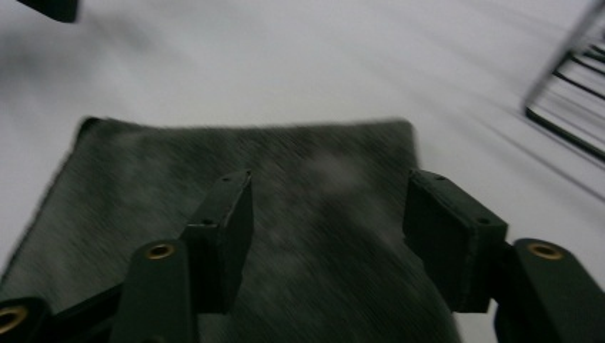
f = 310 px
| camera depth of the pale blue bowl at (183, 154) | no pale blue bowl in view |
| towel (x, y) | (314, 215) |
